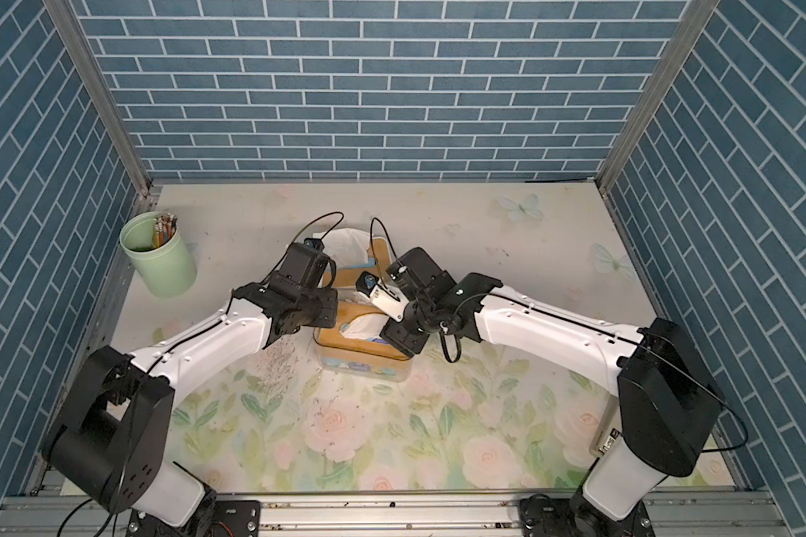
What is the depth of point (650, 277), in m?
1.101
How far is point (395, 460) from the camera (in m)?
0.816
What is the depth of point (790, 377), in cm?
74.3
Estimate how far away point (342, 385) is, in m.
0.896
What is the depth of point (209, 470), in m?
0.807
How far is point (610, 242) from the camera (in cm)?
113.3
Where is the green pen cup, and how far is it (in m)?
(167, 269), 0.926 m
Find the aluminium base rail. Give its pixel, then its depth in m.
(480, 525), 0.768 m
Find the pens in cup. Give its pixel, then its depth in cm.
(163, 226), 90.6 cm
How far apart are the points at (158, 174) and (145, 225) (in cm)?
32.2
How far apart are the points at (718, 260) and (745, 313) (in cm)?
10.5
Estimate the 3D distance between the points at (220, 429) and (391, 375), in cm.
31.7
